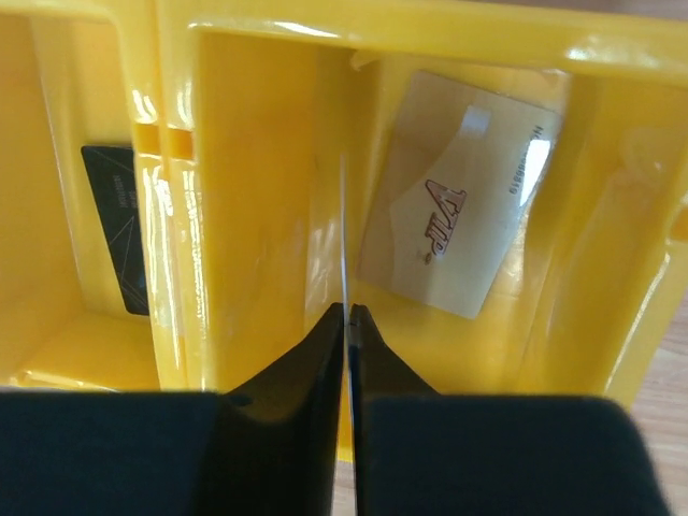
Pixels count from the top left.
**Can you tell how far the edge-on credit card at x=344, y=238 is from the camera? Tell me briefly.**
19.2 cm.

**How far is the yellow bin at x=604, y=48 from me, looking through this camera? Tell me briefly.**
Roughly 8.0 cm.

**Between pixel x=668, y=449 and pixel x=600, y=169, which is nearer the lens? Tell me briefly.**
Looks like pixel x=600, y=169.

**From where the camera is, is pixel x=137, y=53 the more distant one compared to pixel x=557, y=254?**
No.

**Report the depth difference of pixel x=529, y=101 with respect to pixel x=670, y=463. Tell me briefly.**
Approximately -4.7 cm.

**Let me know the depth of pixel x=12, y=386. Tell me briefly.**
The camera is 21.5 cm from pixel x=12, y=386.

